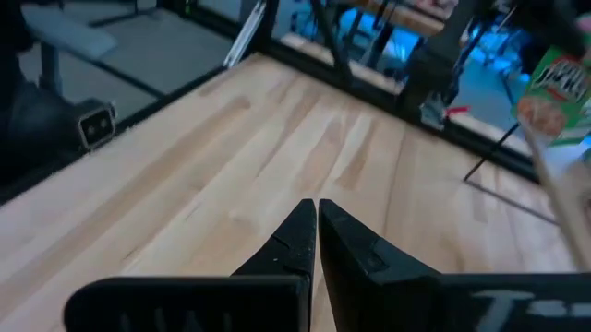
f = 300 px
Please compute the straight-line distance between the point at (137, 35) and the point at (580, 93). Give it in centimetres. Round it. 292 cm
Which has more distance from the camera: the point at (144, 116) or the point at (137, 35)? the point at (137, 35)
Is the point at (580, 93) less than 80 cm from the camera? yes
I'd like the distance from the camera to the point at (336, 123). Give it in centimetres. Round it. 58 cm
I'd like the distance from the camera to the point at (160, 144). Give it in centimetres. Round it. 41 cm
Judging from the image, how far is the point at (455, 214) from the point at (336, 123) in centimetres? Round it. 26 cm
